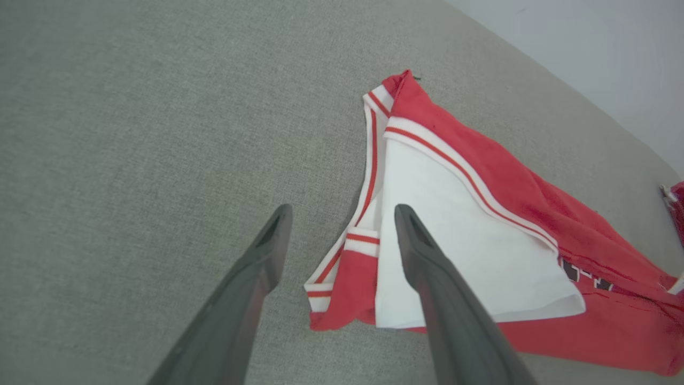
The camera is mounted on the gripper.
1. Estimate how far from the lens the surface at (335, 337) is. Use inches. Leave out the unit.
6.1
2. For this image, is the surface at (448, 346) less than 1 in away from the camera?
No
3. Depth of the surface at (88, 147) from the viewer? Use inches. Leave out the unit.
5.4
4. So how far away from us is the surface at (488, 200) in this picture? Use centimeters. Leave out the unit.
18.7
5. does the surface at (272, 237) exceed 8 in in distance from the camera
No
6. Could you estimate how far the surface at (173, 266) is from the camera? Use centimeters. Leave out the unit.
13.7
